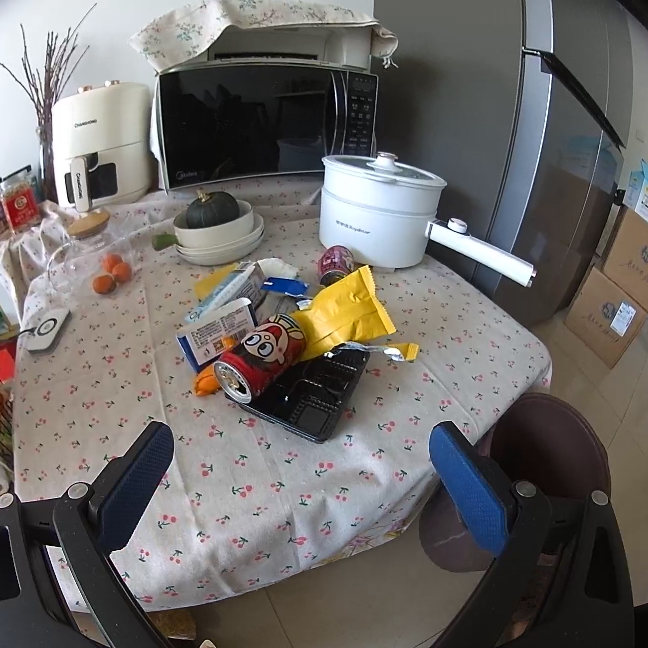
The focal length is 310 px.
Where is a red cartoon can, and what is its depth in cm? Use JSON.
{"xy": [244, 370], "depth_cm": 25.5}
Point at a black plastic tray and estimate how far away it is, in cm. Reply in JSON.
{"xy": [308, 399], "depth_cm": 28.5}
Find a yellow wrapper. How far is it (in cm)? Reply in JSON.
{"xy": [347, 311], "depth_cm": 30.5}
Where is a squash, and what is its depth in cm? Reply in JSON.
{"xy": [217, 208], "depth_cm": 48.5}
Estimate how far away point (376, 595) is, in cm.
37.9
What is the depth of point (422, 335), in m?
0.402
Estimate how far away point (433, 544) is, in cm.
40.4
